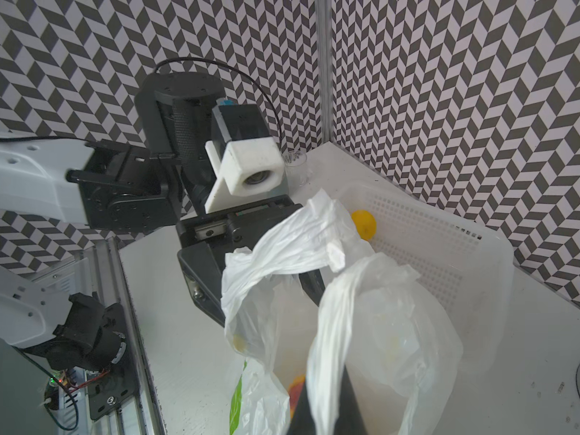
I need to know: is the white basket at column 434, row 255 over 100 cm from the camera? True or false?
False
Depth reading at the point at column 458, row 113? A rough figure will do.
Approximately 47 cm
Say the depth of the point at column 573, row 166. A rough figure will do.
Approximately 36 cm
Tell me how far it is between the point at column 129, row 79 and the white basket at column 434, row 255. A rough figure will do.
Approximately 73 cm
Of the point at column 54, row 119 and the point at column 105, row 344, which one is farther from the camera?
The point at column 54, row 119
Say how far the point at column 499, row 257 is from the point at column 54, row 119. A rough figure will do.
Approximately 87 cm
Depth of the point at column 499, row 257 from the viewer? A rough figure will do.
Approximately 41 cm
